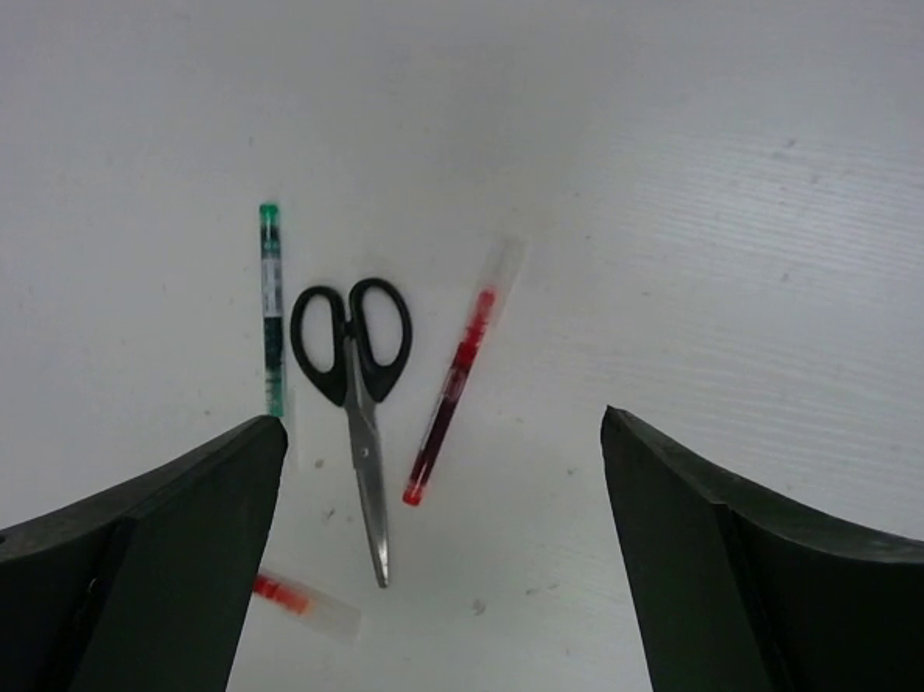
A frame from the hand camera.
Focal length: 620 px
What's the distance from my viewpoint to the green pen near (268, 210)?

31.9 cm

Compute the distance along the gripper's forward axis from the finger tips to the scissors near (358, 381).

10.6 cm

How far do I need to slide sideways to line up with the scissors near (358, 381)?

Left 4.7 cm

From the tips of the fingers, how far is it to the red pen near (500, 272)?

16.0 cm

Which side of the fingers is the green pen near (268, 210) on, and how far over?

Left 9.5 cm

